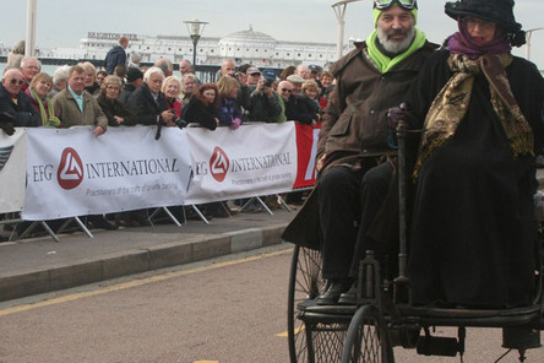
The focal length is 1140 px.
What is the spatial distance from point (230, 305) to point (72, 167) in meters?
3.71

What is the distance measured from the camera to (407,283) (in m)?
4.86

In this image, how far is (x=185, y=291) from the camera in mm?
10285

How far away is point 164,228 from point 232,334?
5416 millimetres

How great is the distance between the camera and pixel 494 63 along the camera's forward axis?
16.6 feet

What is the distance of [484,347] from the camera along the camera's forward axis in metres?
7.76

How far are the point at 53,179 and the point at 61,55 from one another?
53118mm

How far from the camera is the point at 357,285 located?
4.71 metres

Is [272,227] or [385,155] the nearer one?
[385,155]

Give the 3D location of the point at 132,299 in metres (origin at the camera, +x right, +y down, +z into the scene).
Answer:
(-1.20, 1.02, 9.83)

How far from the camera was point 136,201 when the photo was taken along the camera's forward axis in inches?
525

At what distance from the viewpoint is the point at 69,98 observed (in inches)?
512

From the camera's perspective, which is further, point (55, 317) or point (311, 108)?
point (311, 108)

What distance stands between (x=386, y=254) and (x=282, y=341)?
301 cm

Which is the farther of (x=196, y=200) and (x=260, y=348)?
(x=196, y=200)

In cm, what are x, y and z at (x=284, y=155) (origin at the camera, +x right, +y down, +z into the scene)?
(18, -37, 1596)

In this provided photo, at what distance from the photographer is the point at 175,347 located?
777cm

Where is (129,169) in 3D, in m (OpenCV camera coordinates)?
(-1.66, -0.14, 13.20)

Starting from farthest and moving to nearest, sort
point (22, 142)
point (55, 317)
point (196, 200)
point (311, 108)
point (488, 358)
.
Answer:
point (311, 108), point (196, 200), point (22, 142), point (55, 317), point (488, 358)

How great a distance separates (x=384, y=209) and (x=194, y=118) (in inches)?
377

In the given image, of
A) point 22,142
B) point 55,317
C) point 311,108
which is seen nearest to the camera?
point 55,317

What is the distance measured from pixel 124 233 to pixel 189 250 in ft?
3.61

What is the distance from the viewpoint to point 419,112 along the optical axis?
5.10 meters
